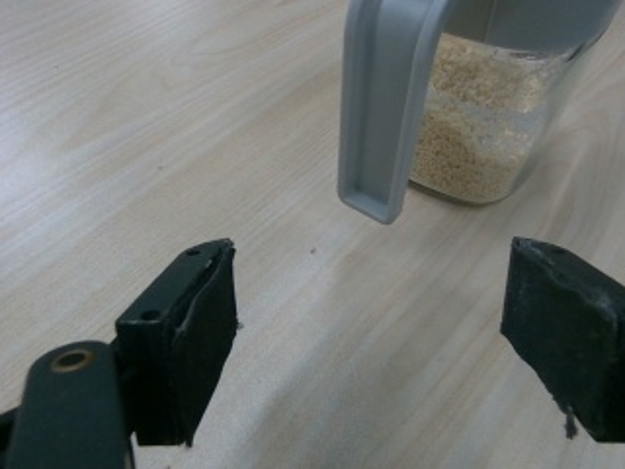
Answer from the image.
line length the surface at (8, 137) to the surface at (163, 124) (centimeters)	7.1
the surface at (516, 253) distance from viewpoint (centimeters)	8.9
closer to viewer the surface at (79, 241) vs the surface at (8, 137)	surface at (79, 241)
camera range gap the surface at (194, 194) over the surface at (118, 426) (centimeters)	12.7
estimated 3D distance, the surface at (6, 407) to the surface at (194, 194) (centimeters)	9.4
measured depth of the surface at (163, 124) (centimeters)	20.6
3D dist the surface at (516, 253) to the surface at (118, 426) (centimeters)	7.9
